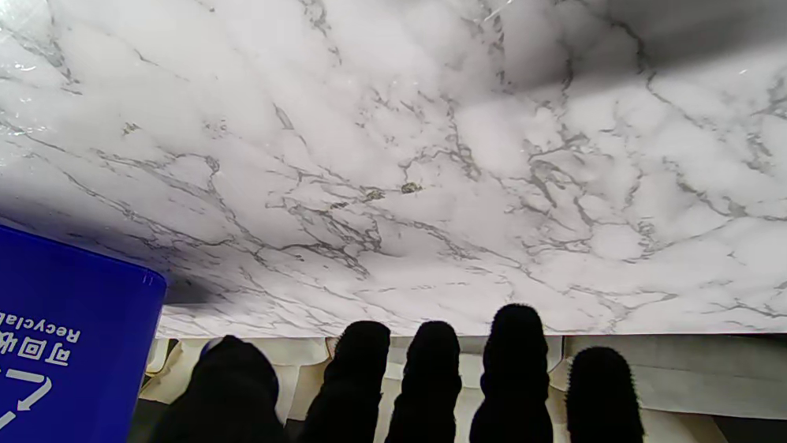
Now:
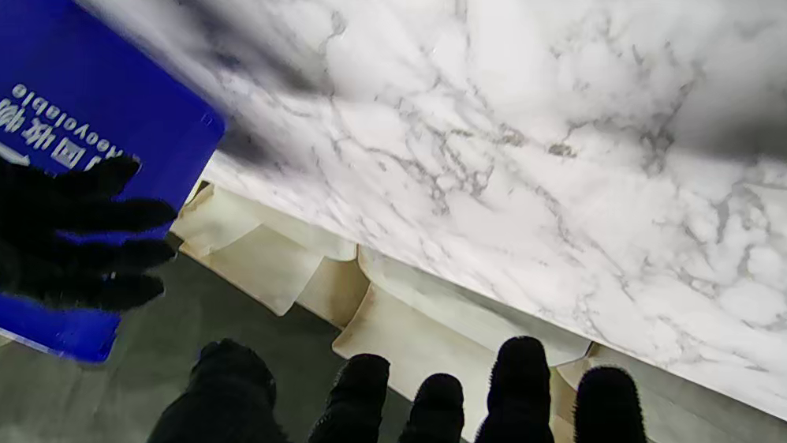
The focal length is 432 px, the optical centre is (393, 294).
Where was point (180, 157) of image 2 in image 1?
[131, 320]
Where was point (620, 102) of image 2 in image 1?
[420, 138]
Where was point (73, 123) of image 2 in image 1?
[31, 322]
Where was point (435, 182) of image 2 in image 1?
[344, 252]
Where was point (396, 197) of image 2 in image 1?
[325, 280]
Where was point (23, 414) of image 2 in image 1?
out of view
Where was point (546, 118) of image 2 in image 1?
[385, 168]
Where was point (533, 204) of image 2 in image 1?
[421, 237]
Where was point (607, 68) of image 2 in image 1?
[396, 121]
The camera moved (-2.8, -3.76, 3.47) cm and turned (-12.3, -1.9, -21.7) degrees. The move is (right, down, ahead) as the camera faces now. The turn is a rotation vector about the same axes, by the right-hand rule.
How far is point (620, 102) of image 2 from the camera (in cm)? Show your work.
Match in image 1: (420, 138)
Lens distortion: small
Corrected for the turn = (420, 138) rotated by (12.3, 1.9, 21.7) degrees = (518, 51)
Disparity in x = 518 − 620 = -102 px
Pixels from centre = 518 − 393 = 125 px
Depth = (focal length × move right − pixels from centre × move ahead) ÷ disparity = (432 × (-2.8) − 125 × 3.47) ÷ (-102) = (-1209.6 − 433.75) ÷ (-102) = -1643.35 ÷ (-102) = 16.1 cm
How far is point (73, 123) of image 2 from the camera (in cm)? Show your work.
Match in image 1: (31, 322)
Lens distortion: small
Corrected for the turn = (31, 322) rotated by (12.3, 1.9, 21.7) degrees = (73, 95)
Disparity in y = 95 − 123 = -28 px
Pixels from centre = 95 − 294 = -199 px
Depth = (focal length × move down − pixels from centre × move ahead) ÷ disparity = (432 × (-3.76) − (-199) × 3.47) ÷ (-28) = (-1624.32 − (-690.53)) ÷ (-28) = -933.79 ÷ (-28) = 33.3 cm
